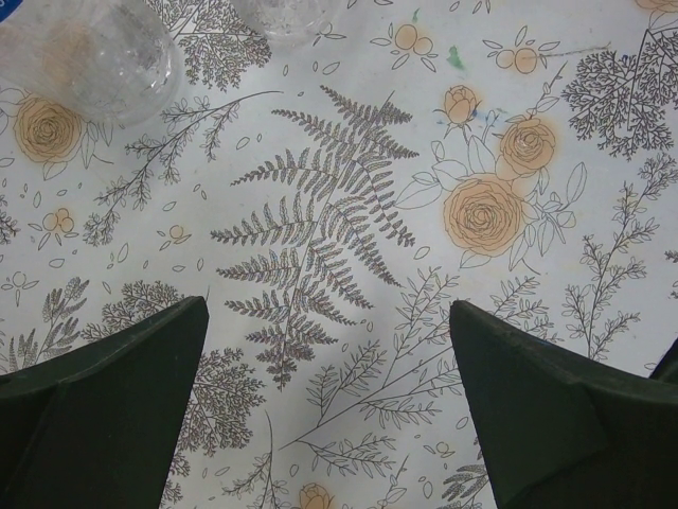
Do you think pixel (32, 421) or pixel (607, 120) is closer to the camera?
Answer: pixel (32, 421)
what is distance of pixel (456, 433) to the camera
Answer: approximately 8.4 inches
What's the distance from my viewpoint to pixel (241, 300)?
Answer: approximately 8.6 inches
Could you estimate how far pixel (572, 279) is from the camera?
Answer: approximately 8.1 inches
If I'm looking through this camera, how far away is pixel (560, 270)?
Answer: approximately 8.2 inches
